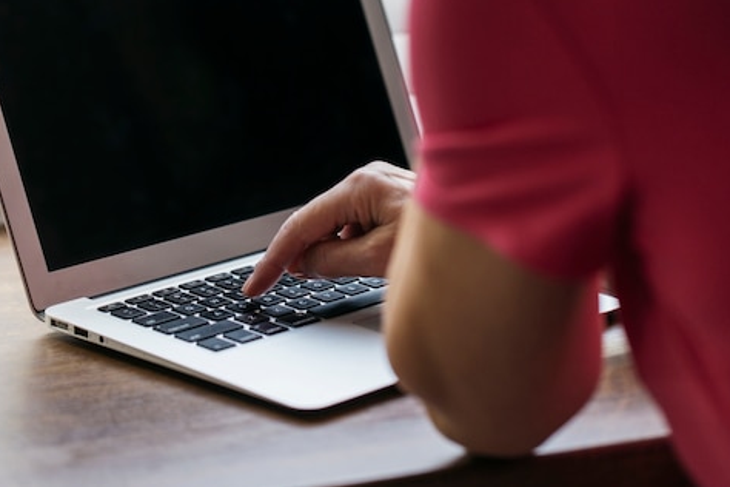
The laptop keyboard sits 111.6cm from the camera.
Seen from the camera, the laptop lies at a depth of 123.4cm.
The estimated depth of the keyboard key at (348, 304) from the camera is 112.5cm.
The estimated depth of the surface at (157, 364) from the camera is 107.0cm.
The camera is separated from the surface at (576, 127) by 80.8cm.
